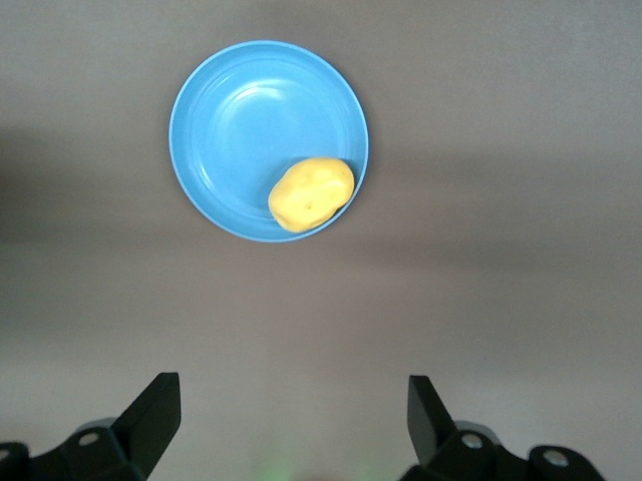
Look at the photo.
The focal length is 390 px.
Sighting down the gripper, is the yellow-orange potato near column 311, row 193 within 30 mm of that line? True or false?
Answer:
False
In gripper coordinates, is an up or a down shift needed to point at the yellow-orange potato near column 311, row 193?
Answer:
up
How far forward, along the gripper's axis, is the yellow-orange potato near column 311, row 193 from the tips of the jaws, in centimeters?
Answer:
22.7
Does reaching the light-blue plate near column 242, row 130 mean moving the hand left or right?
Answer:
left
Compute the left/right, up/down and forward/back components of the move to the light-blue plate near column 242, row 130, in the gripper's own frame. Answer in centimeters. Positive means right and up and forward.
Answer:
-7.1, 14.6, 25.7
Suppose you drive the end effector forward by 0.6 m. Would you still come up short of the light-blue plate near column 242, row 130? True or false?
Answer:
False
